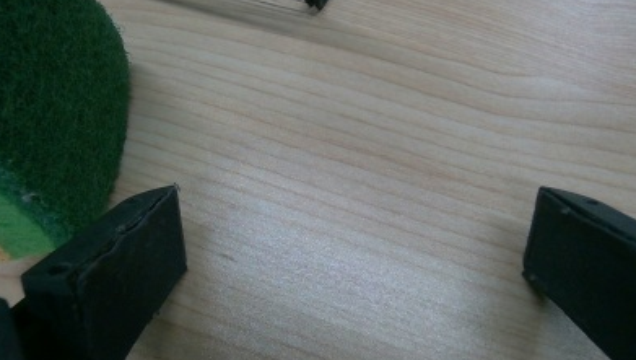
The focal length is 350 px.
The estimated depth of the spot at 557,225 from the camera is 3 inches.
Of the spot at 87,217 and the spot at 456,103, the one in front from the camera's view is the spot at 87,217.
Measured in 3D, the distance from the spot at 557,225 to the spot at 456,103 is 2 inches.
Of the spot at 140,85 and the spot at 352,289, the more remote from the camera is the spot at 140,85.
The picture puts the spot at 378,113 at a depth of 5 inches.
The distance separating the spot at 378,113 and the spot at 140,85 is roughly 3 inches.
